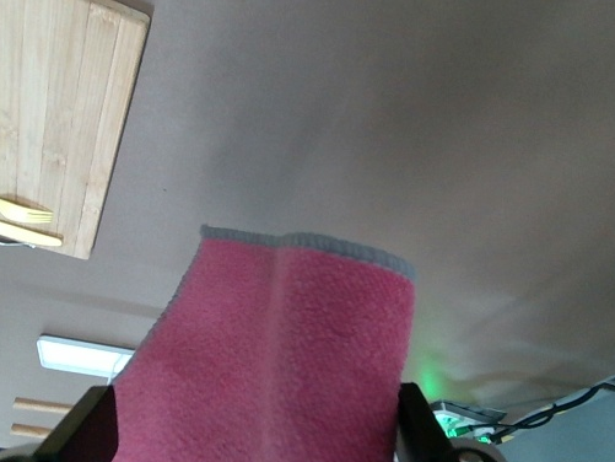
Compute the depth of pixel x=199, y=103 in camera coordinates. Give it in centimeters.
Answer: about 42.3 centimetres
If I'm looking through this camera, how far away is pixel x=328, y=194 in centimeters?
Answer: about 51.2 centimetres
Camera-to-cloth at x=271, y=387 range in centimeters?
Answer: about 14.8 centimetres
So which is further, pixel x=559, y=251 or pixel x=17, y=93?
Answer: pixel x=559, y=251
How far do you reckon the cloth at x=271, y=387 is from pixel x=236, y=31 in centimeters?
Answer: about 30.8 centimetres
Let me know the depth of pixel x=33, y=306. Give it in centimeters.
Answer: about 70.5 centimetres
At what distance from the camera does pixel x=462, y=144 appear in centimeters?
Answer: about 45.7 centimetres
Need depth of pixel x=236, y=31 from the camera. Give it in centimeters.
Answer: about 37.1 centimetres
